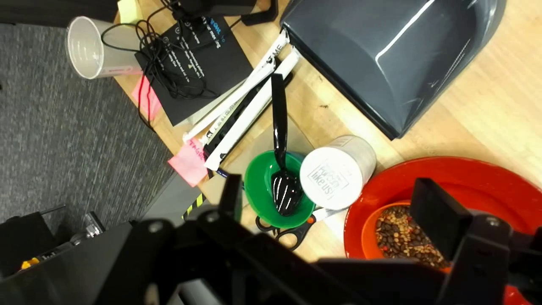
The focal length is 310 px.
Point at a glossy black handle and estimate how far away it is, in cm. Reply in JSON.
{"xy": [277, 81], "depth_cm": 39.2}
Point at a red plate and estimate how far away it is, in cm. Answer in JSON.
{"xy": [488, 189], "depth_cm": 36.3}
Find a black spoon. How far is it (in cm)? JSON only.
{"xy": [285, 180], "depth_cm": 46.8}
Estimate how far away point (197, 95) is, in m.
0.515
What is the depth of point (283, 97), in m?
0.396
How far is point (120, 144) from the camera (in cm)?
223.9
